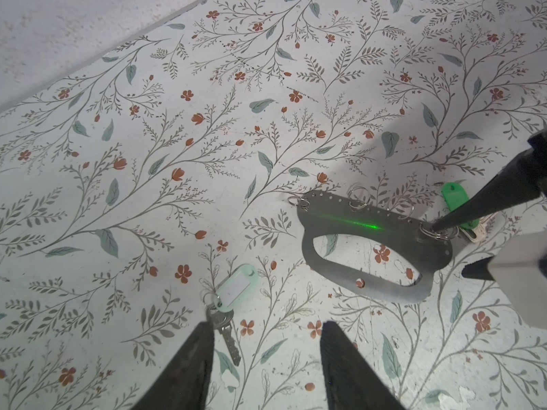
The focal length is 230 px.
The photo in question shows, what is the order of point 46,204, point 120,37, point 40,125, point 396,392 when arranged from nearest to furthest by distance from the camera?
point 396,392 < point 46,204 < point 40,125 < point 120,37

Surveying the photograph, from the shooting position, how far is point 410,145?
0.27 metres

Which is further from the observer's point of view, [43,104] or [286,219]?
[43,104]

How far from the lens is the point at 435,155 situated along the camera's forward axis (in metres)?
0.26

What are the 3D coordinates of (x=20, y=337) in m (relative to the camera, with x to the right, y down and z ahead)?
(-0.243, 0.119, 0.213)

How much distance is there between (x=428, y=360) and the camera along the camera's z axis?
7.93 inches

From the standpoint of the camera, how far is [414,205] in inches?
9.65

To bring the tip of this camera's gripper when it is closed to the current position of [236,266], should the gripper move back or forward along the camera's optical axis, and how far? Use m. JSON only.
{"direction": "forward", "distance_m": 0.135}

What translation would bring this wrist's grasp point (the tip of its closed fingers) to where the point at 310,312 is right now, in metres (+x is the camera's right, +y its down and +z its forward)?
(0.038, 0.043, 0.121)

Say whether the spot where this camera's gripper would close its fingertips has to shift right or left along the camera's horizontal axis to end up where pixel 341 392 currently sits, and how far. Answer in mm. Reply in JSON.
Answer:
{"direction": "right", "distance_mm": 26}

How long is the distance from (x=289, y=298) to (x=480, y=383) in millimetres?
168

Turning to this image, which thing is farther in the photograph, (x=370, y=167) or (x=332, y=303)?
(x=370, y=167)

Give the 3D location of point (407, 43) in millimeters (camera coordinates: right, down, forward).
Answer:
(182, -206, 316)

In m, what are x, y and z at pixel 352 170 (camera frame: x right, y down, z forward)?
(0.088, -0.036, 0.259)

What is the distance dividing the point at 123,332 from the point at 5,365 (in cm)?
11.2

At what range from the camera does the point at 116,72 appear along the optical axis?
0.32 metres

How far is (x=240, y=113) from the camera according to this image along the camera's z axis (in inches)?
11.30

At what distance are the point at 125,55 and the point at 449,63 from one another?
444 mm

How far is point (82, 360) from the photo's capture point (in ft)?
0.68

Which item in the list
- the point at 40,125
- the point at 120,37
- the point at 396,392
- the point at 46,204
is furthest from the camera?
the point at 120,37

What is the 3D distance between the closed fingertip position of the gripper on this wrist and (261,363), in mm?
135

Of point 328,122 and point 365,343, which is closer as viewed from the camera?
point 365,343

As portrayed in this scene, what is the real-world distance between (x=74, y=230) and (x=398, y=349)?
34.1 cm

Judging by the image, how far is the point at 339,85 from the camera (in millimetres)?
297

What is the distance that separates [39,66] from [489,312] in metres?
0.61

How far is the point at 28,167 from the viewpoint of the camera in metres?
0.27

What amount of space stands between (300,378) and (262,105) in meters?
0.28
